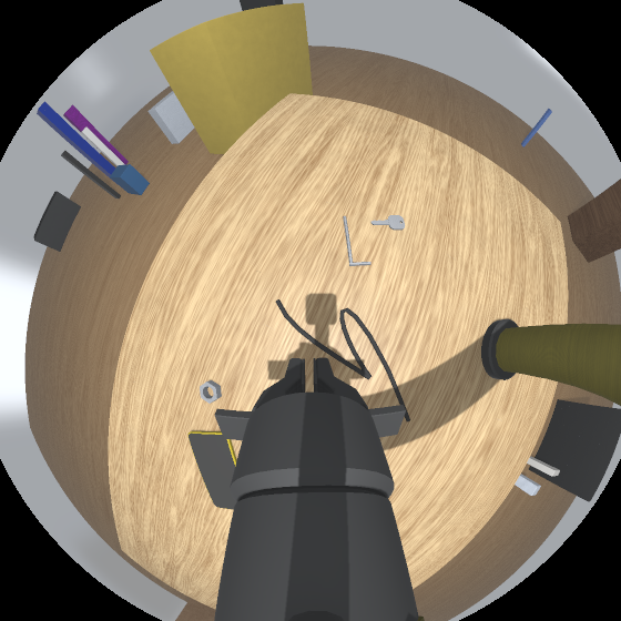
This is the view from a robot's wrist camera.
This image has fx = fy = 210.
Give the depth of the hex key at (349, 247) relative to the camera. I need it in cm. Roughly 26 cm from the viewpoint.
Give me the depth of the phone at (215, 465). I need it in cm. Maybe 23 cm.
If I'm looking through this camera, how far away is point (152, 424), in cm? 25 cm from the camera.
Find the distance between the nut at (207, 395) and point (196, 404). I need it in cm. approx 3 cm
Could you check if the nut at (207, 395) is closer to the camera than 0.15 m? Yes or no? no
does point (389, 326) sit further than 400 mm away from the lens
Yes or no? no
